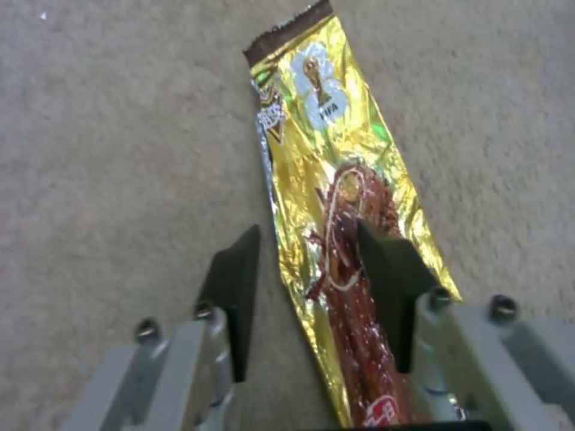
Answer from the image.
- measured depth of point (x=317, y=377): 5 inches
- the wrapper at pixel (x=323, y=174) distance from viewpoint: 5 inches
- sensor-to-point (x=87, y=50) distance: 6 inches
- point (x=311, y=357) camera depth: 5 inches
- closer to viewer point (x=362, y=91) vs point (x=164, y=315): point (x=164, y=315)
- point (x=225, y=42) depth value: 6 inches
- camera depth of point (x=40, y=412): 4 inches
